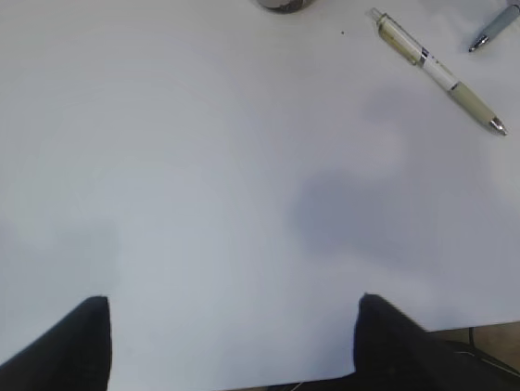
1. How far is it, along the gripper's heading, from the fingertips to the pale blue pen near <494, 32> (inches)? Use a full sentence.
Depth-wise, along the approach, the pale blue pen near <494, 32> lies in front of the fingers by 12.1 in.
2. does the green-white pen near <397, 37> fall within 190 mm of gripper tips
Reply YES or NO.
NO.
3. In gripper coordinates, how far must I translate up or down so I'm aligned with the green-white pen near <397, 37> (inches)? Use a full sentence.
In the gripper's frame, the vertical correction needed to align with the green-white pen near <397, 37> is 2.7 in up.
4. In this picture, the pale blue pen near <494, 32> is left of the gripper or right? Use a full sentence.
In this image, the pale blue pen near <494, 32> sits on the gripper's right.
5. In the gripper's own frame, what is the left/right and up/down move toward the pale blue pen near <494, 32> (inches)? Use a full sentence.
To center the pale blue pen near <494, 32> on the tool axis, the gripper moves 8.6 in right and 2.8 in up.
